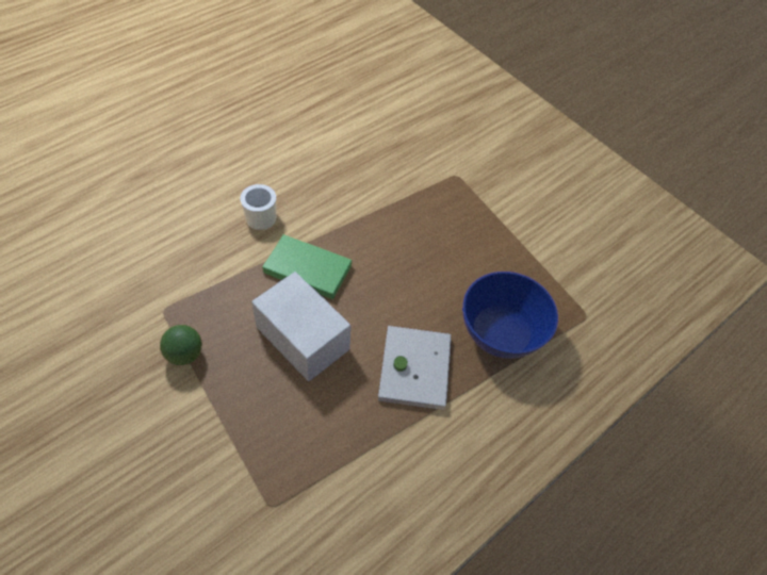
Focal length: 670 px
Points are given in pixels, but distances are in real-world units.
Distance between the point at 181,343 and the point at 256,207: 0.201 m
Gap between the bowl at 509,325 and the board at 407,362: 0.018 m
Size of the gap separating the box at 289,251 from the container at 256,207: 0.025 m
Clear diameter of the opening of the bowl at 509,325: 0.089 m
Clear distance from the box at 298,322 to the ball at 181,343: 0.054 m
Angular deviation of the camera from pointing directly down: 34°
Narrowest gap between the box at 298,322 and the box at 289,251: 0.013 m
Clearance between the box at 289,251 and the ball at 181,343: 0.101 m
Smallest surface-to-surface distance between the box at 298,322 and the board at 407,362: 0.035 m
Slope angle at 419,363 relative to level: 0°
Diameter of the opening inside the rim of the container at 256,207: 0.028 m
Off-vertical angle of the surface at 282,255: 90°
